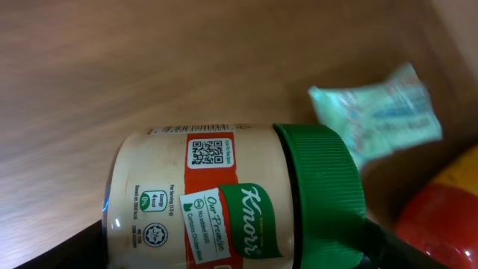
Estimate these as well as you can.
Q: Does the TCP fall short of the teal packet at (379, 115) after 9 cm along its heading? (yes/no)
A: yes
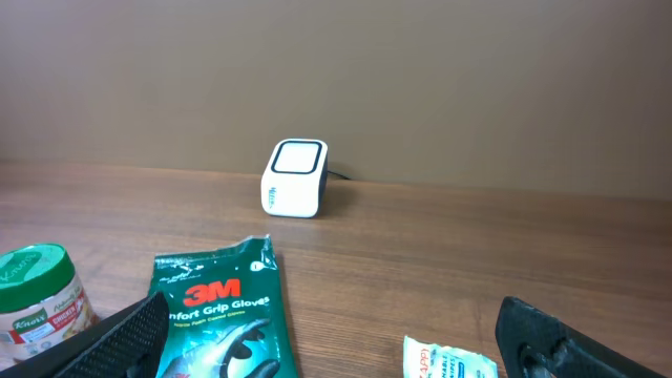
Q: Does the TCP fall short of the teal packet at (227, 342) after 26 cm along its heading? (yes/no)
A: no
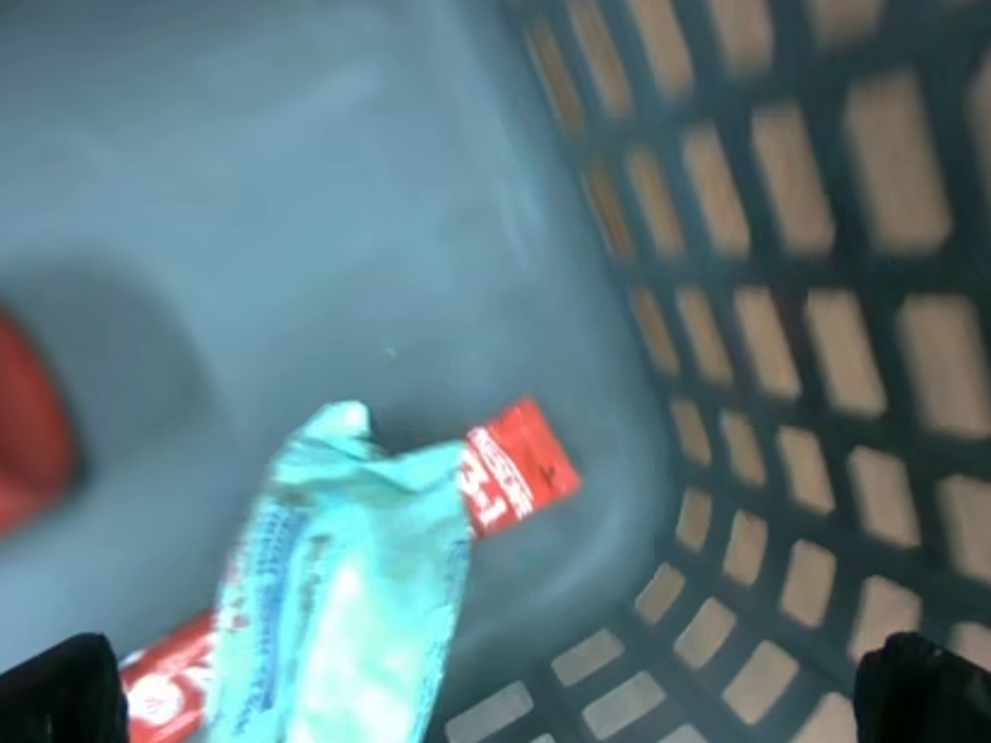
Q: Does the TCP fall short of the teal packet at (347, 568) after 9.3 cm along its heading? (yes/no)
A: no
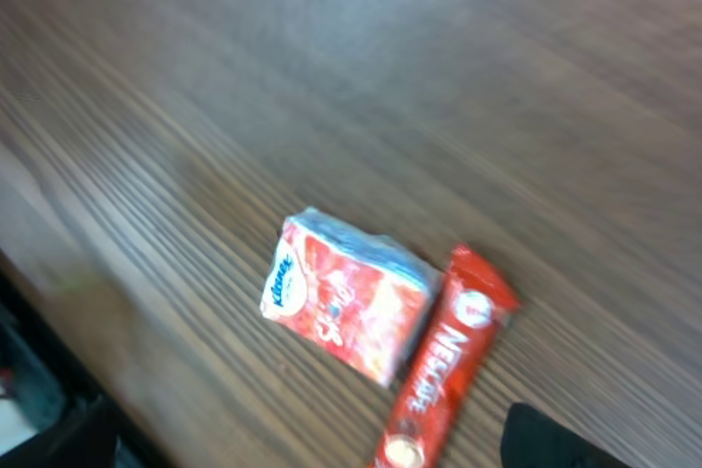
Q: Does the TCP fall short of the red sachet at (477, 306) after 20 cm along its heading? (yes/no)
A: no
